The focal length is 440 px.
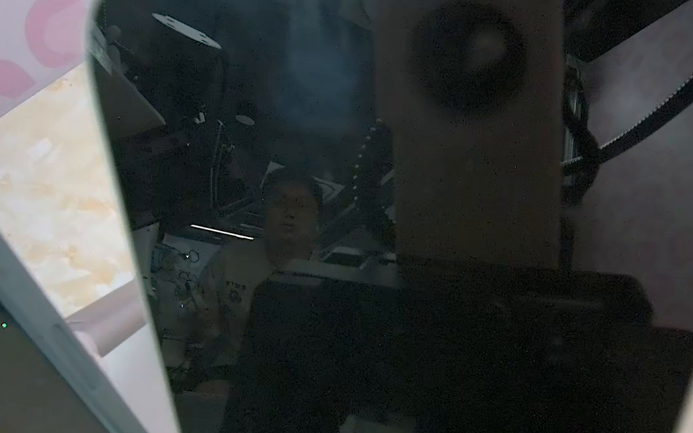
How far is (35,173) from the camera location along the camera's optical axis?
0.952ft

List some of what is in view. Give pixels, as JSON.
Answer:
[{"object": "phone", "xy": [434, 257]}]

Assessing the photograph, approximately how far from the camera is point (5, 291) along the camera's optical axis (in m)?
0.09

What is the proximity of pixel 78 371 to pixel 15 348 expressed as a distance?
0.041 feet

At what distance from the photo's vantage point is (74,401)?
0.10 metres

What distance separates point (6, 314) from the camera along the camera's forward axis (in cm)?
8.7

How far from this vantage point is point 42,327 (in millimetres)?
91

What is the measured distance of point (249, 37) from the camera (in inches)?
1.92

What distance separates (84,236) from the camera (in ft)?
0.84

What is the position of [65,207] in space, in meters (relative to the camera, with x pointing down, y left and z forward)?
(-0.002, 0.155, 0.271)

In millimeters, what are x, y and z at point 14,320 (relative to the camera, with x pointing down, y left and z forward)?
(19, 61, 88)

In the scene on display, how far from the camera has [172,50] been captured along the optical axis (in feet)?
0.17

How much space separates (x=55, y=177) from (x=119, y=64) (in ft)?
0.90
